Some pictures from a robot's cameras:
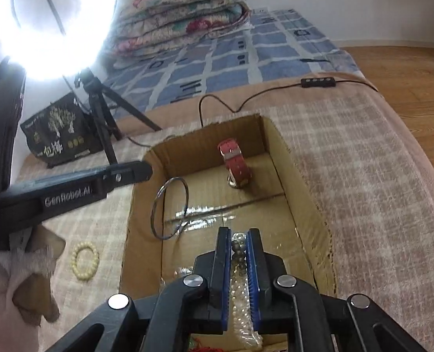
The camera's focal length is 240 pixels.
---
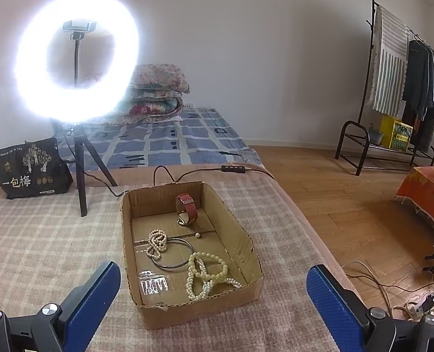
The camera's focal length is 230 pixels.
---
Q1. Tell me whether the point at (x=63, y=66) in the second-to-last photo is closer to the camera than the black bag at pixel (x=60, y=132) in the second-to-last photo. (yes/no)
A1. yes

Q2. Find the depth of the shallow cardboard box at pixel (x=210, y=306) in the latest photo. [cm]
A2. 23.2

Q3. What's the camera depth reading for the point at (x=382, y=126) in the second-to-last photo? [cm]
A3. 28.5

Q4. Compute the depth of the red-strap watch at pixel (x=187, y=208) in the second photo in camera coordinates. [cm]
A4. 38.5

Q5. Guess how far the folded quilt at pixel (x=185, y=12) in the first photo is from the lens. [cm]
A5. 84.9

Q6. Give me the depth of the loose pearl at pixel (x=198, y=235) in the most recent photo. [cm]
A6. 39.0

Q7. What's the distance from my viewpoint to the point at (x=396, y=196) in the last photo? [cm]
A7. 120.8

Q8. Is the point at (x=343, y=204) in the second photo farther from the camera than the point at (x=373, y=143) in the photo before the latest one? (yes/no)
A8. yes

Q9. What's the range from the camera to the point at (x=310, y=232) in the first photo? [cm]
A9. 19.9

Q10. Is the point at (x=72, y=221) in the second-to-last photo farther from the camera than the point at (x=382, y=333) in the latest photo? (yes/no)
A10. yes

